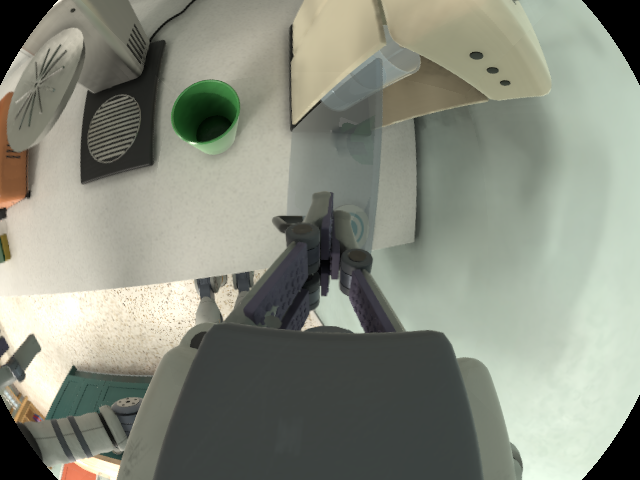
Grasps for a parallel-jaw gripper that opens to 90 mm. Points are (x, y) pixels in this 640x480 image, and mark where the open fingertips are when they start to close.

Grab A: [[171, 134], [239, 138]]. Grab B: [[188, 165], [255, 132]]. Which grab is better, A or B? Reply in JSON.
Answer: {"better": "A", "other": "slips"}

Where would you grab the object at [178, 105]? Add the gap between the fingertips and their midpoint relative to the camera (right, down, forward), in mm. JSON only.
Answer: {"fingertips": [[190, 148], [241, 122]], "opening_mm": 90, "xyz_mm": [-161, -163, 276]}

